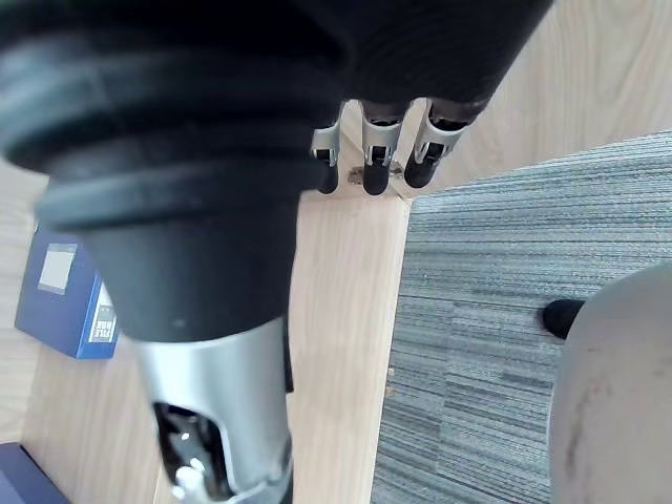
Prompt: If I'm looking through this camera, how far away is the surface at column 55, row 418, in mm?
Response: 400

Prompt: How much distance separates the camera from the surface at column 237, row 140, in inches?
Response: 1.9

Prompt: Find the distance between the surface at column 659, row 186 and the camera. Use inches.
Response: 18.5

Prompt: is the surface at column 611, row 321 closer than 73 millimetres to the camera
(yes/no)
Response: No

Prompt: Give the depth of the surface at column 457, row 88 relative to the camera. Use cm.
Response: 7.7

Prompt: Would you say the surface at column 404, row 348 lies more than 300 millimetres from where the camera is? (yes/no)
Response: Yes

